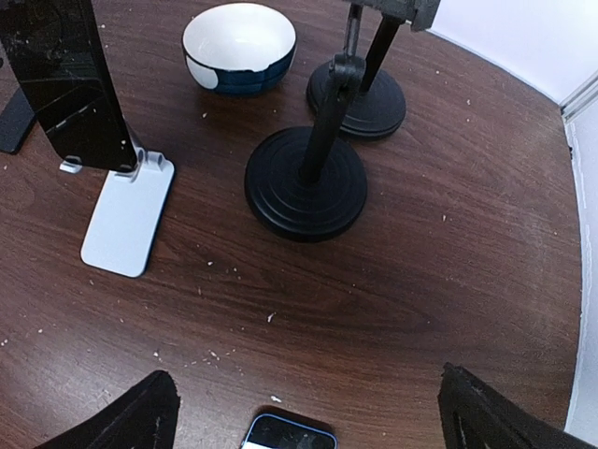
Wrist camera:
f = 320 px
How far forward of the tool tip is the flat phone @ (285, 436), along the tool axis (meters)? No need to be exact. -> 0.06 m
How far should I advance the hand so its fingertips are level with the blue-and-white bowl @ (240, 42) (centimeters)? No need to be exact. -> 30 cm
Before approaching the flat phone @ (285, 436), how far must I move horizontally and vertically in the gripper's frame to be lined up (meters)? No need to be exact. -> 0.02 m left, then 0.15 m down
